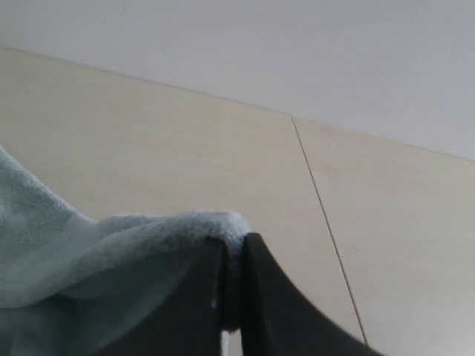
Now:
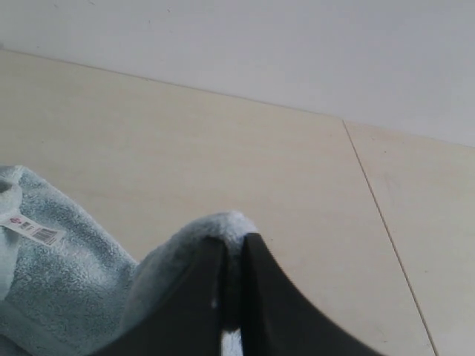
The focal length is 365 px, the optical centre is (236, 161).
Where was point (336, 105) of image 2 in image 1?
[285, 101]
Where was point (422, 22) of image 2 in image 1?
[361, 27]
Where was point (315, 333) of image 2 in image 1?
on the gripper
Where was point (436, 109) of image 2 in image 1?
[375, 108]
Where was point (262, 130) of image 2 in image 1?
[214, 122]
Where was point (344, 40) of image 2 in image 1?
[291, 40]
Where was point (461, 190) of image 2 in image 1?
[394, 181]
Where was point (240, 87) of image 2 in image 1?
[194, 80]
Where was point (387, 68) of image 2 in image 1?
[330, 68]
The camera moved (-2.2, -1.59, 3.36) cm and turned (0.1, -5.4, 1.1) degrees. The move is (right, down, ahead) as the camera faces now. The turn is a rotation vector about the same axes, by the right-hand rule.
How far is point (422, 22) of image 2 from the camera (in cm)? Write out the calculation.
Same point in image 1: (361, 27)
Lens distortion: small
With the camera's turn undone = (361, 27) rotated by (-0.1, 5.4, -1.1) degrees = (398, 20)
Disparity in x = 398 - 422 = -24 px
Pixels from centre = 398 - 236 = 162 px
Depth = (focal length · move right - pixels from centre · move ahead) / disparity = (365 · (-2.2) - 162 · 3.36) / (-24) = (-803 - 544.32) / (-24) = -1347.32 / (-24) = 56.1 cm
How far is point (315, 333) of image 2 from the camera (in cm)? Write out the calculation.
Same point in image 1: it moves with the camera, so can't triangulate
Depth by eye ≈ 6.6 cm
